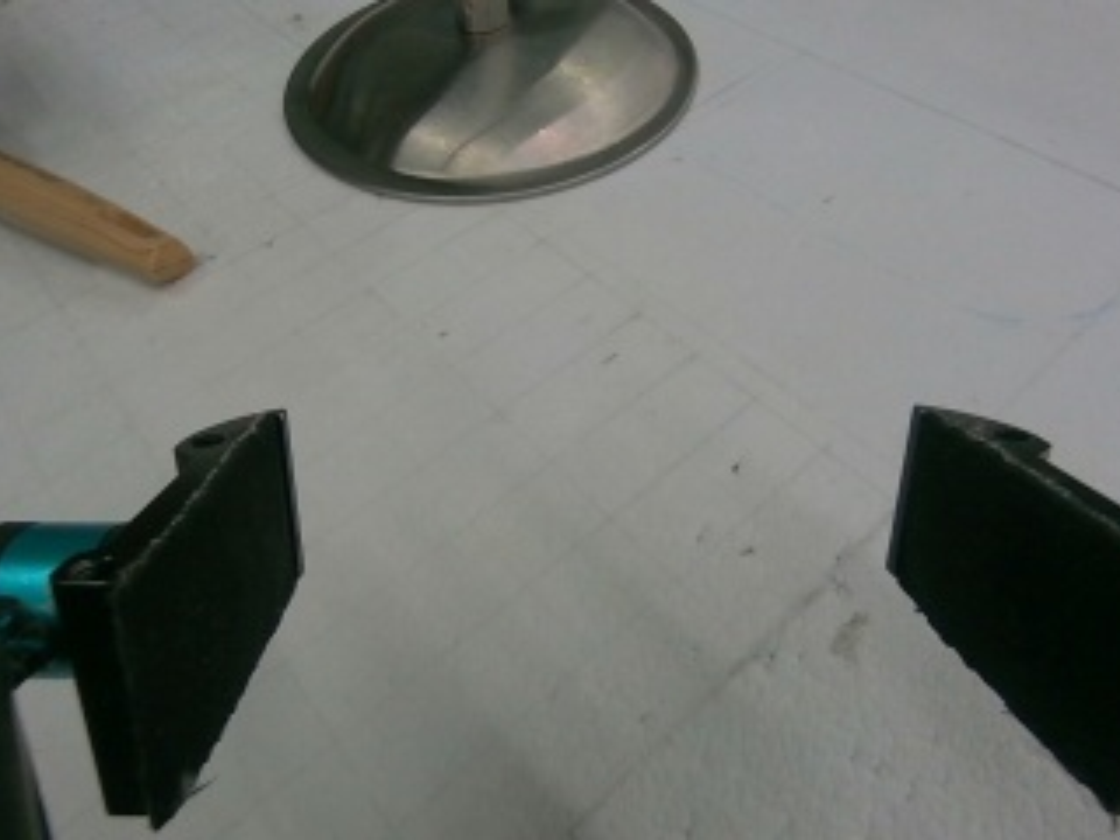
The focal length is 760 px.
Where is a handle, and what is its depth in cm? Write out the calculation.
Location: (54, 197)
Opposite edges: (24, 233), (51, 172)
Size in pixels = √((51 - 24)² + (233 - 172)²) = 67 px
Physical size ≈ 2.0 cm
Distance = focal length × physical size / size in pixels = 760 × 2.0 / 67 = 22.7 cm
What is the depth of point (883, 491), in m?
0.163
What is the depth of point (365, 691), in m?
0.146
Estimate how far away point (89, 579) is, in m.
0.064
